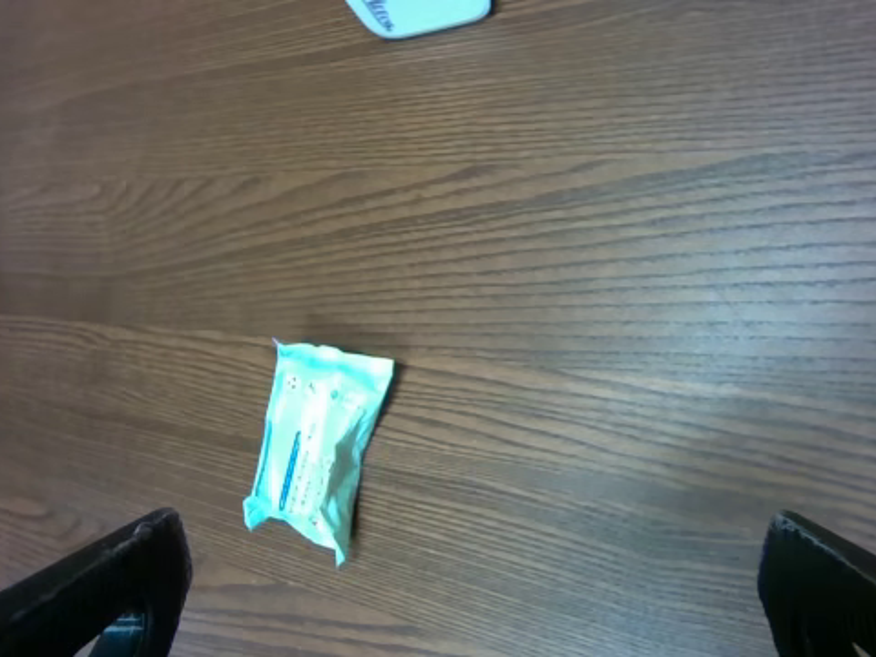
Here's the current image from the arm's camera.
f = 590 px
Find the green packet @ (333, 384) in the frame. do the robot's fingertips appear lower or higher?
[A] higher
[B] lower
[B]
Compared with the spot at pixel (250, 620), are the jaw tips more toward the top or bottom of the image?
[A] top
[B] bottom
[A]
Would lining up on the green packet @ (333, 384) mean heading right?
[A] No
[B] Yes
[A]
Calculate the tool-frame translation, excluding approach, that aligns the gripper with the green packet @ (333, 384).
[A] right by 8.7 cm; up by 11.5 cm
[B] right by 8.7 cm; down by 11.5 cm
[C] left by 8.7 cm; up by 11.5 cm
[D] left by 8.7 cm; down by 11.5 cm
[D]
